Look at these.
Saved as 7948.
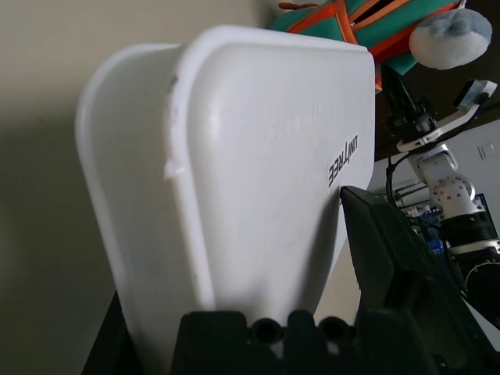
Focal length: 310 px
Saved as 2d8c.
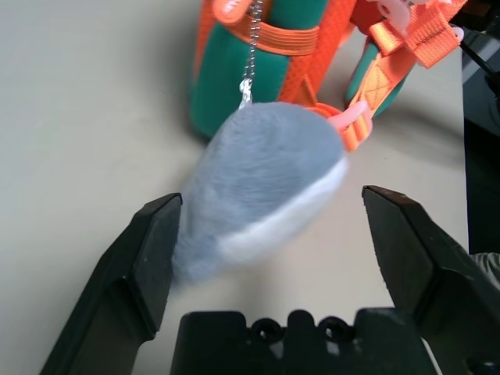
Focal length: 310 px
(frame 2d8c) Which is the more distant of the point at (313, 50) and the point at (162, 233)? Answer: the point at (313, 50)
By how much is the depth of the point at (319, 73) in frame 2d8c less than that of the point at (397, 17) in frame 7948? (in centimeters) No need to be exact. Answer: 15 centimetres
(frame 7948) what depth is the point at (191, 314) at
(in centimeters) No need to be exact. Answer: 7 centimetres
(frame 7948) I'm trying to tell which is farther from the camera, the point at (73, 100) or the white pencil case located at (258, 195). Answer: the point at (73, 100)
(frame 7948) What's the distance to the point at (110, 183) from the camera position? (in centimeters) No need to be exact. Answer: 7 centimetres
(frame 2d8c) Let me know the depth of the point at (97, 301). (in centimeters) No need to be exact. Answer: 7 centimetres
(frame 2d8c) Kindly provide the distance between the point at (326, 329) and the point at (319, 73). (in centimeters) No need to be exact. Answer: 17 centimetres
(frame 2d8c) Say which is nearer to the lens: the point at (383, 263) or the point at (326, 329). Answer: the point at (326, 329)
